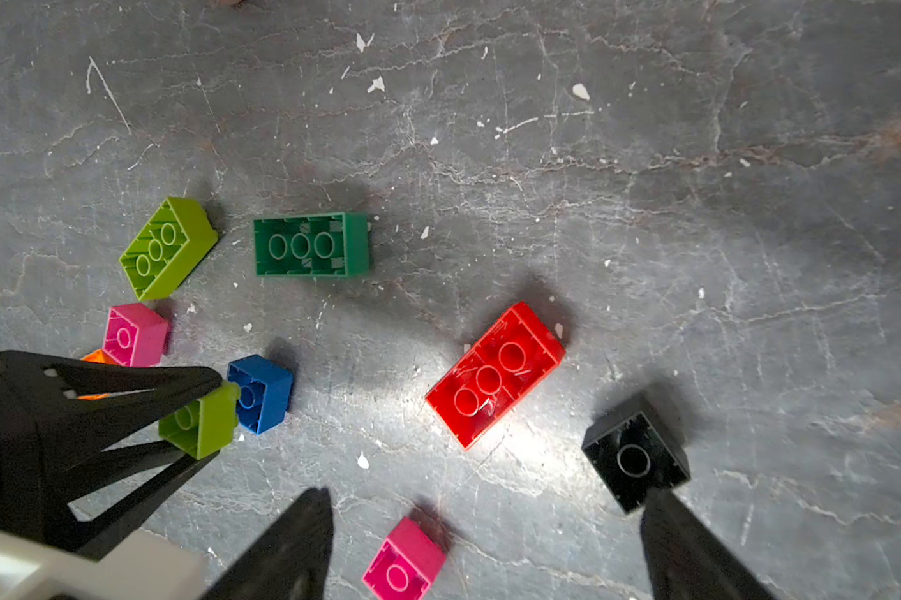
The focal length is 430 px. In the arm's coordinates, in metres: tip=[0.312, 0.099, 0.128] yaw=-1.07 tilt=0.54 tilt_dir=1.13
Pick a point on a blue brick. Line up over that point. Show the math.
Blue brick: pixel (263, 379)
Where the gripper would land: (580, 366)
Offset right in the image: about -0.182 m
Offset up in the image: about -0.019 m
Image right, in the arm's axes = (cos(yaw), sin(yaw)) = (cos(-1.07), sin(-1.07)) = (0.480, -0.877)
Image up, in the arm's axes = (-sin(yaw), cos(yaw)) = (0.877, 0.480)
Move = offset right * image right + offset up * image up = -0.182 * (0.480, -0.877) + (-0.019) * (0.877, 0.480) = (-0.104, 0.150) m
New position = tip + move = (0.312, 0.099) + (-0.104, 0.150) = (0.208, 0.249) m
Length of the move = sqrt((-0.104)^2 + 0.150^2) = 0.183 m
Already lined up (within 0.02 m)? 0.183 >= 0.02, so no
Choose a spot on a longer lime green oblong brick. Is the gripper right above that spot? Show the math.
Longer lime green oblong brick: pixel (178, 235)
Where the gripper would land: (580, 366)
Offset right in the image: about -0.251 m
Offset up in the image: about 0.060 m
Image right, in the arm's axes = (cos(yaw), sin(yaw)) = (cos(-1.07), sin(-1.07)) = (0.480, -0.877)
Image up, in the arm's axes = (-sin(yaw), cos(yaw)) = (0.877, 0.480)
Move = offset right * image right + offset up * image up = -0.251 * (0.480, -0.877) + 0.060 * (0.877, 0.480) = (-0.068, 0.249) m
New position = tip + move = (0.312, 0.099) + (-0.068, 0.249) = (0.244, 0.348) m
Length of the move = sqrt((-0.068)^2 + 0.249^2) = 0.258 m
Lined up (within 0.02 m)? 0.258 >= 0.02, so no
